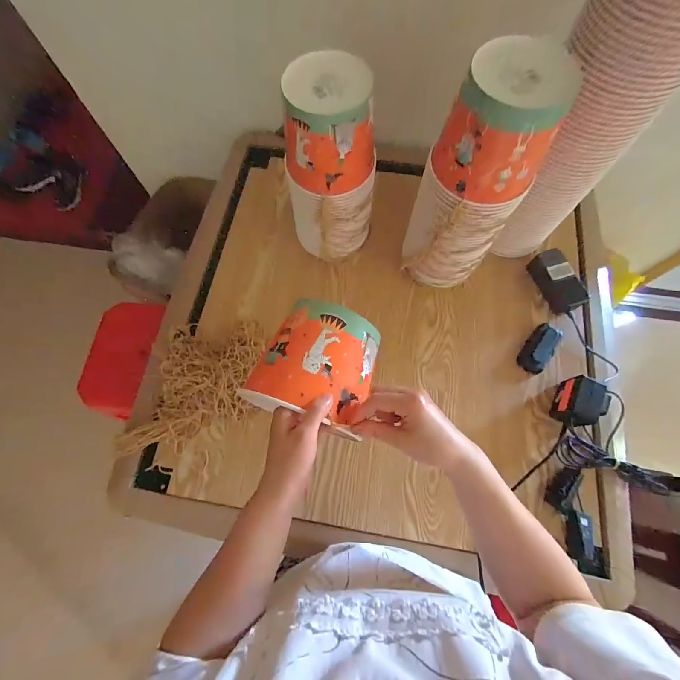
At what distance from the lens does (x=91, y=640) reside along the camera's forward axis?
55.1 centimetres

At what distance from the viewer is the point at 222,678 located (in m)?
0.253

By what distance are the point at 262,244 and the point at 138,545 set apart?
66.0cm

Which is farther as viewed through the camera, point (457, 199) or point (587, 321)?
point (587, 321)

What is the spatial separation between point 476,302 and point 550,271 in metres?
0.156

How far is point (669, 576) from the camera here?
0.858 metres

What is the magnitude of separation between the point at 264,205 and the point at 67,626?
858 mm

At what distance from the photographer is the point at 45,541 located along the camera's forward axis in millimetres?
522

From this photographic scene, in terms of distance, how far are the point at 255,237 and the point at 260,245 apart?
24mm

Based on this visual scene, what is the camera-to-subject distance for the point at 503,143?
1.364 feet

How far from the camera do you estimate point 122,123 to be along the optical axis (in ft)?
2.156

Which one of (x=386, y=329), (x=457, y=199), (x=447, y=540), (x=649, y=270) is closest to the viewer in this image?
(x=457, y=199)

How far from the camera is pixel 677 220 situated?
3.769 ft

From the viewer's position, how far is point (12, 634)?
46.9cm

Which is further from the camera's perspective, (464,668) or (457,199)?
(457,199)

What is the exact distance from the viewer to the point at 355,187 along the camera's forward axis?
1.919 feet

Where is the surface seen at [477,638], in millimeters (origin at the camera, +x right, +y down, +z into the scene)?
(110, 239, 266)

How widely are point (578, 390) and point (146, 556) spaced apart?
87.6cm

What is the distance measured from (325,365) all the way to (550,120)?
0.389 m

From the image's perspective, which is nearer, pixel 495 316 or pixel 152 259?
pixel 495 316

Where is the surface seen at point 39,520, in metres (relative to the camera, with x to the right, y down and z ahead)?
(-0.468, 0.281, 0.519)

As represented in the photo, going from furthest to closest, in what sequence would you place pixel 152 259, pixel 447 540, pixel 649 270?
pixel 649 270 > pixel 152 259 > pixel 447 540

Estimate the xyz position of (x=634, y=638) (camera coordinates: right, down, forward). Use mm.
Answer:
(243, 247, 275)
